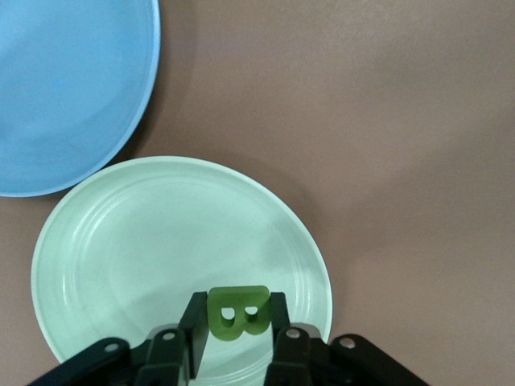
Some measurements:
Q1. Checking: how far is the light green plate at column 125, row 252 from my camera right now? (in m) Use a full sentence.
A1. The light green plate at column 125, row 252 lies at roughly 0.220 m from the camera.

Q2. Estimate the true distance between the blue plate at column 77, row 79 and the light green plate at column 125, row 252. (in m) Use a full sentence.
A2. The 3D distance between the blue plate at column 77, row 79 and the light green plate at column 125, row 252 comes to 0.119 m.

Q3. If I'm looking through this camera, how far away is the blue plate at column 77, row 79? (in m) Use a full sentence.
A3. The z-distance from the camera to the blue plate at column 77, row 79 is 0.195 m.

